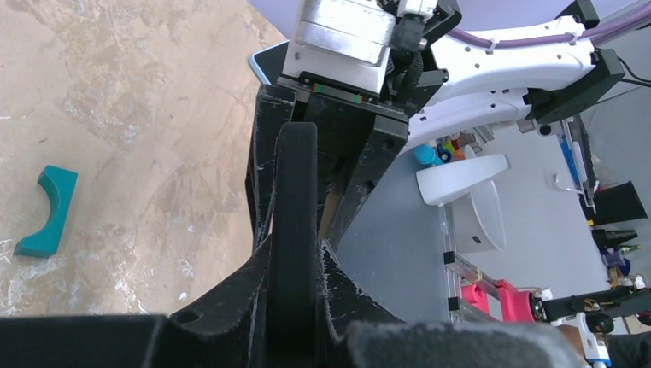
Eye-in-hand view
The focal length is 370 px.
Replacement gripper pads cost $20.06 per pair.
Is the spot at pixel column 42, row 78 further back in the scene than the spot at pixel column 612, row 230? Write 1 for yes and 0 for no. -> 0
Distance of the spot at pixel column 286, row 213 from the lens? Roughly is fine. Answer in a sentence. -> Seen from the camera, the spot at pixel column 286, row 213 lies at a depth of 10 centimeters.
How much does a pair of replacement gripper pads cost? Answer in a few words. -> $20.06 per pair
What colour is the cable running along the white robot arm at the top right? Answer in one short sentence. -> The cable is purple.
Pick the farther one: the spot at pixel column 605, row 30 or the teal arch block near column 60, row 212. Answer in a sentence. -> Between the teal arch block near column 60, row 212 and the spot at pixel column 605, row 30, the one that lies farther from the camera is the spot at pixel column 605, row 30.
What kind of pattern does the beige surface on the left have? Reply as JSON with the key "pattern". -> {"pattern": "mottled"}
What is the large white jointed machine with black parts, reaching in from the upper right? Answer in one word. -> Robot
